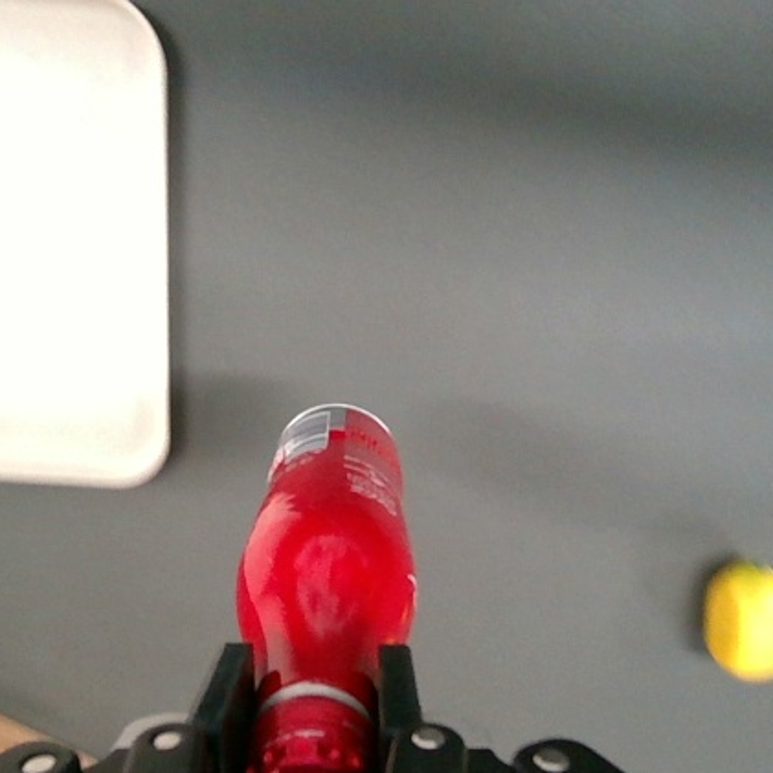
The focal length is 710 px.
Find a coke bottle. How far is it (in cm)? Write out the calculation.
Location: (327, 553)
Edges: (241, 637), (408, 637)
Size in pixels = 408 - 241 = 167 px
Real size ≈ 4.2 cm
Distance = focal length × real size / size in pixels = 710 × 4.2 / 167 = 17.9 cm
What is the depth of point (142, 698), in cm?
50.8
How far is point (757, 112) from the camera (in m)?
0.383
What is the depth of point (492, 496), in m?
0.460
